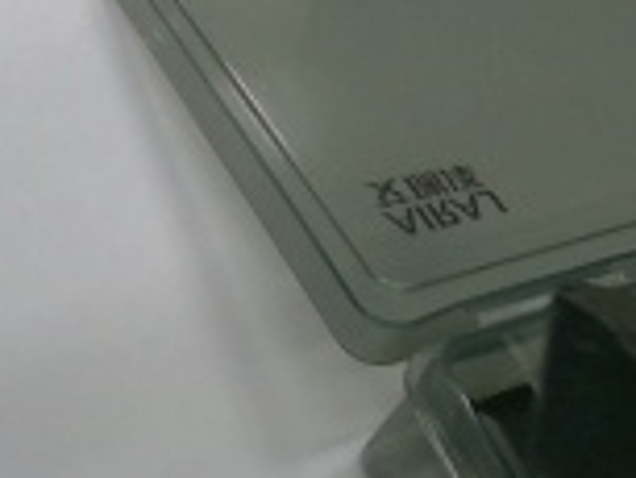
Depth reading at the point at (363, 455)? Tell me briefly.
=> Somewhere near 16.8 cm.
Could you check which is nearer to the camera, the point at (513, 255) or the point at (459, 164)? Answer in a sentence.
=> It's the point at (513, 255).
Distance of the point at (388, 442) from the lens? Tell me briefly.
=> Approximately 16.0 cm.
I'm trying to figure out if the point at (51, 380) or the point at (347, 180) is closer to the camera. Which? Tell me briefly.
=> the point at (51, 380)
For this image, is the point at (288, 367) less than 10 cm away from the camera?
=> no
